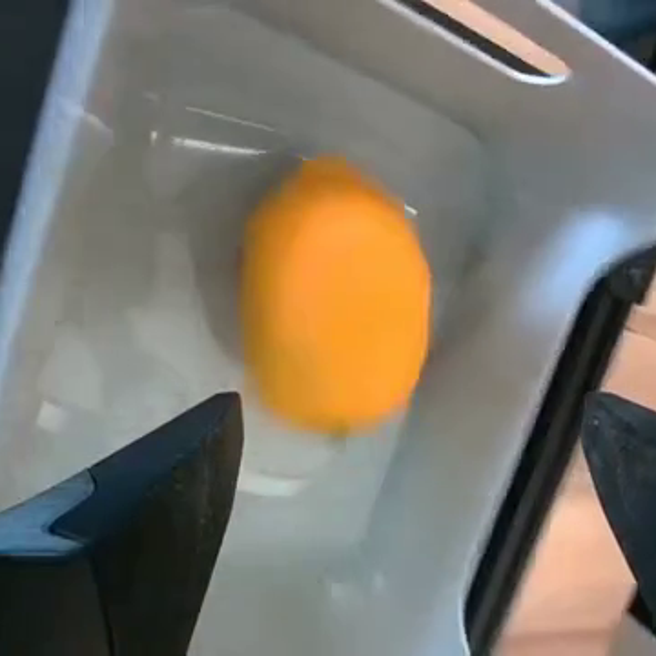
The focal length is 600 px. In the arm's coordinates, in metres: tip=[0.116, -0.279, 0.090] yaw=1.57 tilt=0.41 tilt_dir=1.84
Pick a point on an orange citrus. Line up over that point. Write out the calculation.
Orange citrus: at (336, 319)
Spot straight below the gripper: (320, 340)
Offset right in the image: about 0.005 m
Offset up in the image: about 0.005 m
Image right, in the arm's axes = (cos(yaw), sin(yaw)) = (cos(1.57), sin(1.57)) = (0.001, 1.000)
Image up, in the arm's axes = (-sin(yaw), cos(yaw)) = (-1.000, 0.001)
Move = offset right * image right + offset up * image up = 0.005 * (0.001, 1.000) + 0.005 * (-1.000, 0.001) = (-0.005, 0.005) m
New position = tip + move = (0.116, -0.279) + (-0.005, 0.005) = (0.111, -0.274) m
Length of the move = sqrt((-0.005)^2 + 0.005^2) = 0.007 m
Lined up before moving (within 0.02 m)? 0.007 < 0.02, so yes
